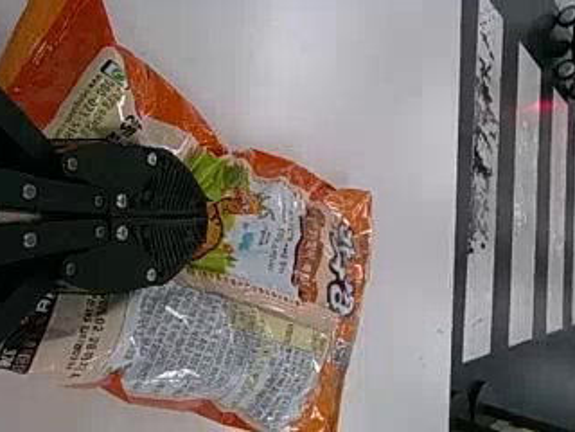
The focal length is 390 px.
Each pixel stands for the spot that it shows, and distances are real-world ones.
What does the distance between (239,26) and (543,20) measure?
3335 mm

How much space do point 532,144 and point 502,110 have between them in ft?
1.859

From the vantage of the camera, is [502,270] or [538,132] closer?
[502,270]

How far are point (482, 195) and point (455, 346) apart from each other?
2.785 ft

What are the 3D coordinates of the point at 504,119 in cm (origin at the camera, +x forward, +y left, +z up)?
(233.0, -135.7, 60.4)

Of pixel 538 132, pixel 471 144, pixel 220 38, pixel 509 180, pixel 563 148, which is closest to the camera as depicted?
pixel 220 38

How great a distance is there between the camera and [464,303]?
6.545ft

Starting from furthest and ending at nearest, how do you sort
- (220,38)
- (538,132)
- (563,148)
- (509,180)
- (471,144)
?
(563,148) → (538,132) → (509,180) → (471,144) → (220,38)

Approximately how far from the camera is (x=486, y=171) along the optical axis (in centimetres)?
216.6

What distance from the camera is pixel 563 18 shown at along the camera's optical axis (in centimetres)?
314.7

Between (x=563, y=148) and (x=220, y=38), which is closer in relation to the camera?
(x=220, y=38)

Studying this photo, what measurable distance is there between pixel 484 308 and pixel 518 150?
1.114m

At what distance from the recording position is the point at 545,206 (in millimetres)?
2831

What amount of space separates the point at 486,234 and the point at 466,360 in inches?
27.99

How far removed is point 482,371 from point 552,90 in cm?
231.4

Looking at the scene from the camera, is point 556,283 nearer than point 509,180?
No

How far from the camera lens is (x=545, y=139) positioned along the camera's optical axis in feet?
9.287

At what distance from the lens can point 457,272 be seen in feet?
6.390

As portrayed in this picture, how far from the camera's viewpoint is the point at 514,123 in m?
2.444

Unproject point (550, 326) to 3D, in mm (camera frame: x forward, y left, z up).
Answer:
(2936, -2102, -887)

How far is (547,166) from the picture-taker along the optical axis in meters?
2.873

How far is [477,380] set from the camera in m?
2.098

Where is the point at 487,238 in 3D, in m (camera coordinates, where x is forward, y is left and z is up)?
(2.178, -1.166, -0.132)
